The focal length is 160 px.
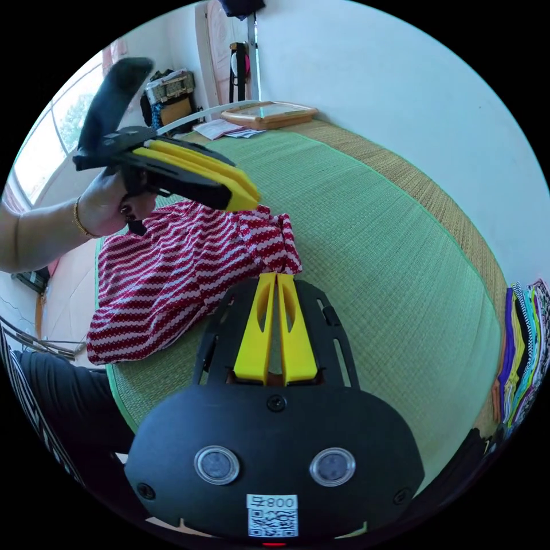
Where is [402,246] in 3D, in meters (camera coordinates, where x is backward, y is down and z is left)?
(-0.295, -0.079, -0.281)

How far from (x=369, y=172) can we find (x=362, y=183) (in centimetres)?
9.2

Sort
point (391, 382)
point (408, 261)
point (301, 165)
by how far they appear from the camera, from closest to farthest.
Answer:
point (391, 382) → point (408, 261) → point (301, 165)

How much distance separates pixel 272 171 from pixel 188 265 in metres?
0.351

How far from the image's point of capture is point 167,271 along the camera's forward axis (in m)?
0.256

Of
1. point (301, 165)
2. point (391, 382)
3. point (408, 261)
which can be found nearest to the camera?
point (391, 382)

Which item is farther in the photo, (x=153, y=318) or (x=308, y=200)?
(x=308, y=200)

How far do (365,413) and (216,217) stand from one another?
35.1cm

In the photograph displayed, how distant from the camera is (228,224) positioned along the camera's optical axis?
283mm

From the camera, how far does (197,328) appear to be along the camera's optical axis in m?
0.232

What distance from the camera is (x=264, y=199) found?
0.344m

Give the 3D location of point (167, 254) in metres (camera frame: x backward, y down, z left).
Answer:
(-0.271, -0.052, 0.219)

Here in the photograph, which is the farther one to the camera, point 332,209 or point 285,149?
point 285,149

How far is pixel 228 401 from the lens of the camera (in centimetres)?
4.5

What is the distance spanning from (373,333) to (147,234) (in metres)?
0.494

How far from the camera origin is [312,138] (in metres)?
0.512

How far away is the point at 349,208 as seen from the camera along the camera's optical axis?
333mm

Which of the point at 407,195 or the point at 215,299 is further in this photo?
the point at 407,195

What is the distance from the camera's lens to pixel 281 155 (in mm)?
439

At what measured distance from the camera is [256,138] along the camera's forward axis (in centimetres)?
52.1

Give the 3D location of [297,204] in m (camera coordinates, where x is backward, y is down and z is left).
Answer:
(-0.336, -0.170, -0.043)

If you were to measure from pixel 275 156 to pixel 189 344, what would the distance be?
0.569 metres

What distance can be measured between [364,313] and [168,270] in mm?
353
